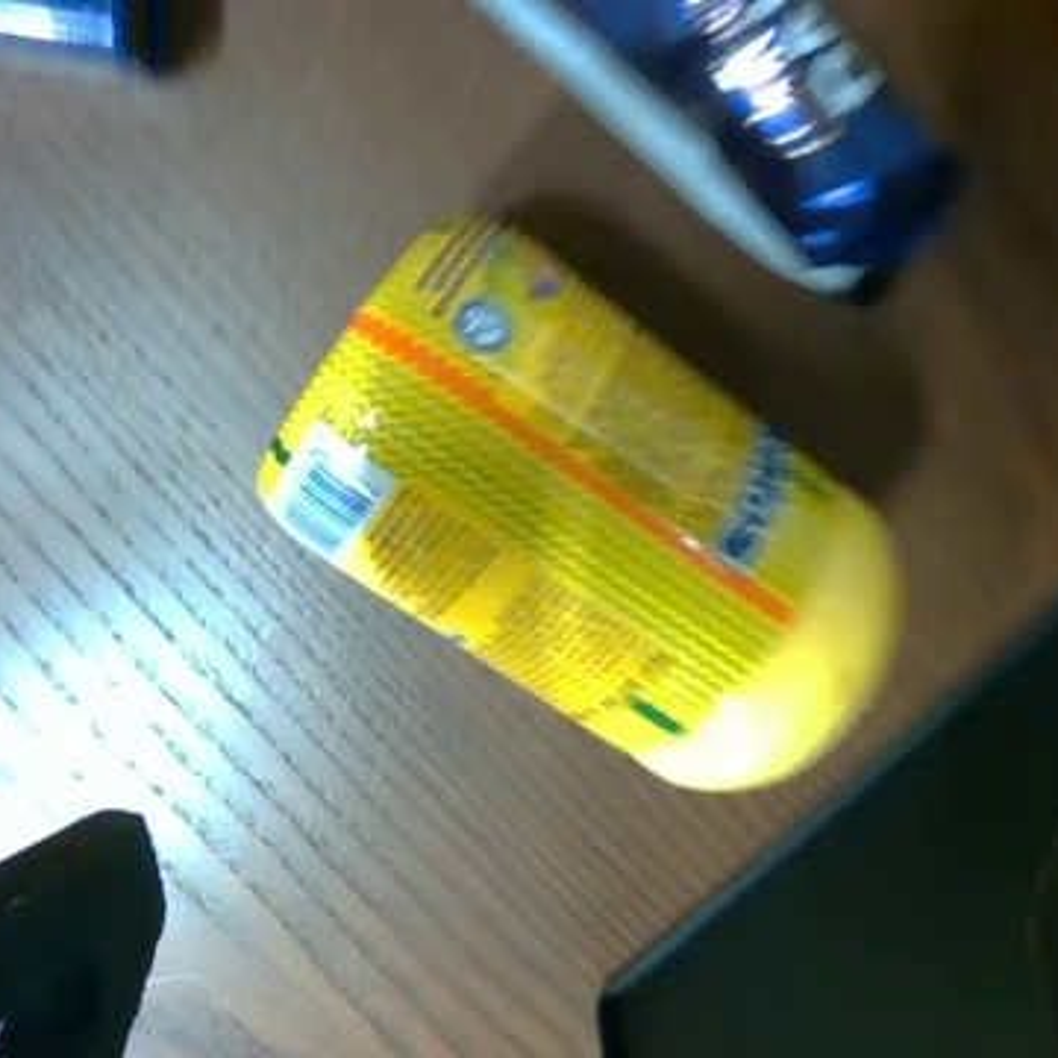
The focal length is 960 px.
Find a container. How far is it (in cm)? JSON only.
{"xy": [518, 471], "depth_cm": 12.9}
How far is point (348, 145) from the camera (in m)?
0.169
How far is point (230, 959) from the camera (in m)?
0.206
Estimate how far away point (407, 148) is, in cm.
17.1
